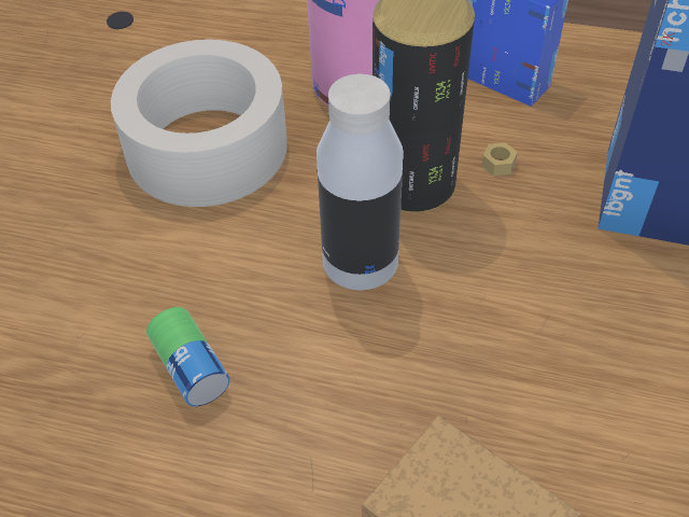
The photo places the battery seen at (x=187, y=357) at a depth of 45.1 cm.
The camera sees the spot at (x=291, y=250) at a depth of 53.0 cm.
The distance from the camera to the bottle seen at (x=360, y=184) is 44.1 cm.
